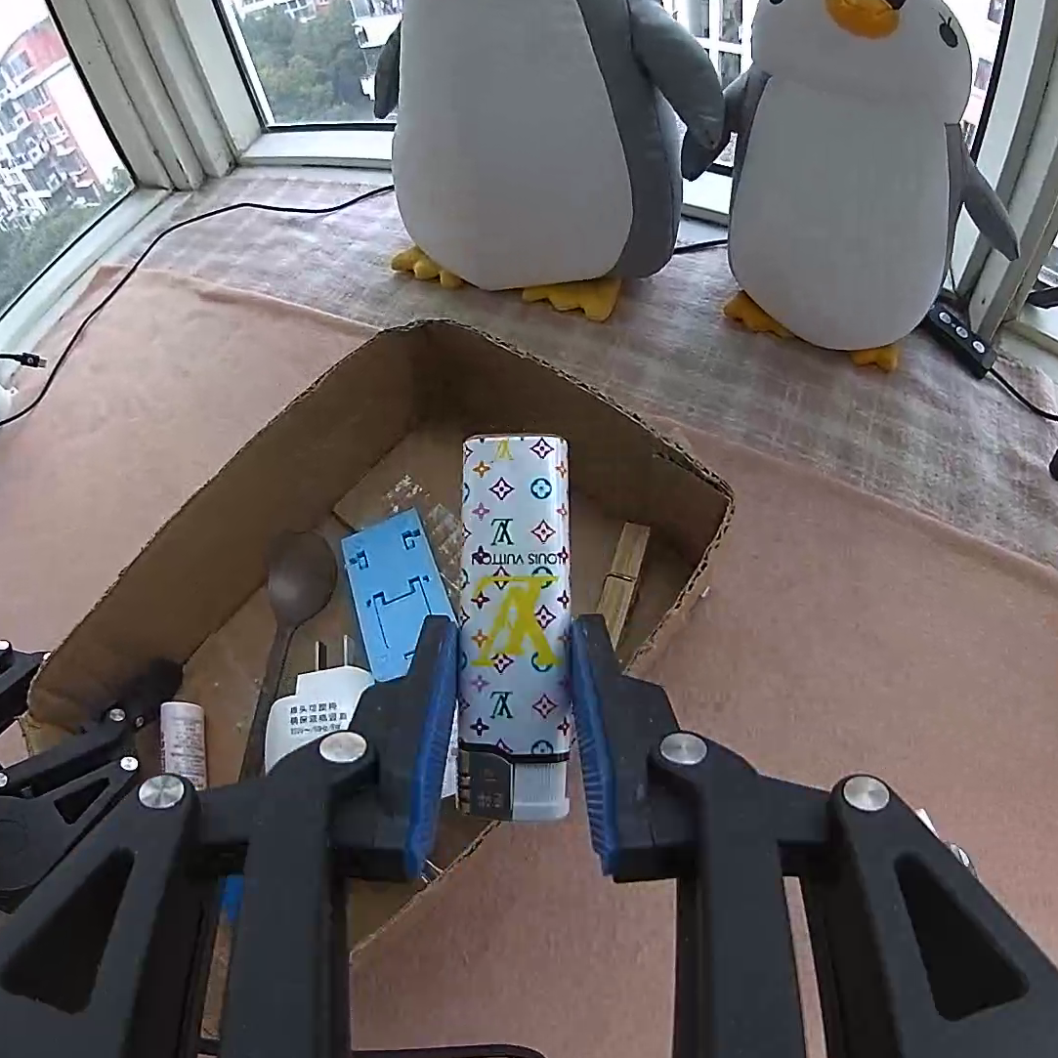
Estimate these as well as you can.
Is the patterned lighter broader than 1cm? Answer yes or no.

Yes.

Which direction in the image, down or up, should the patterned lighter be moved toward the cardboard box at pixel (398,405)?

Up.

